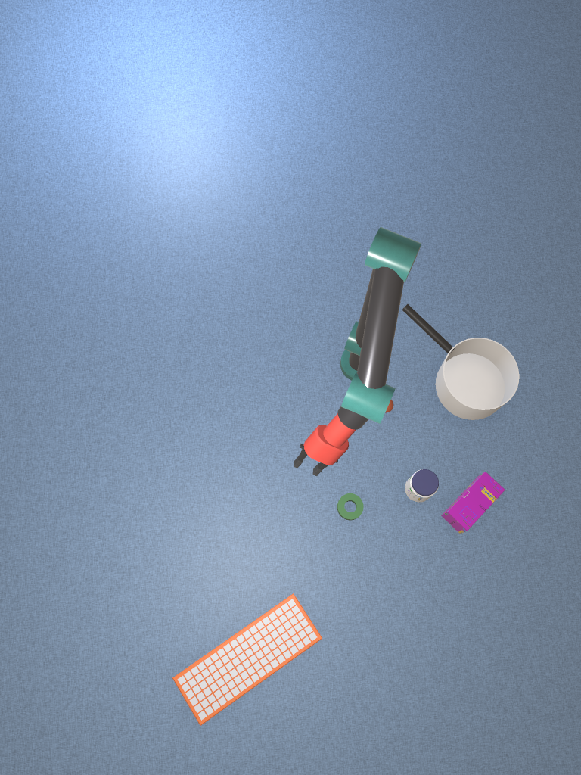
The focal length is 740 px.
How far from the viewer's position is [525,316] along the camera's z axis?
210.1 centimetres

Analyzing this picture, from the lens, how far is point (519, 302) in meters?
2.114

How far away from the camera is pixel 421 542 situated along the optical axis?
191.5cm

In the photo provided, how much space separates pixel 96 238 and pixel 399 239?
110.4 centimetres

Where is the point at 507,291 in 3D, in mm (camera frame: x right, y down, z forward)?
(625, -278, 2124)

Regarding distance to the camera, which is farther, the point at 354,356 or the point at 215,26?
the point at 215,26

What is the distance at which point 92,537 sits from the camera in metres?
1.910

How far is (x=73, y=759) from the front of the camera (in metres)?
1.759

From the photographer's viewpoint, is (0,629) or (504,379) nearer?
(0,629)

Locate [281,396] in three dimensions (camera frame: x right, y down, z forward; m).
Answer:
(-0.026, 0.024, 2.025)

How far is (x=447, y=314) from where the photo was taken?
210.1 cm

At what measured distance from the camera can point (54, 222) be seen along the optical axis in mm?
2173

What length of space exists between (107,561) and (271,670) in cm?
49.7

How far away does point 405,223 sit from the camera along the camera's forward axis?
218.3 cm

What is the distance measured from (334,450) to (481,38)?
1593mm

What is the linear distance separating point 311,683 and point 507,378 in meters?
0.949

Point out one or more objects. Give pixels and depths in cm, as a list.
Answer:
- keyboard [247, 659]: 181.5 cm
- pot [472, 374]: 204.5 cm

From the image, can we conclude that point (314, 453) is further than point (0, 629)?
No
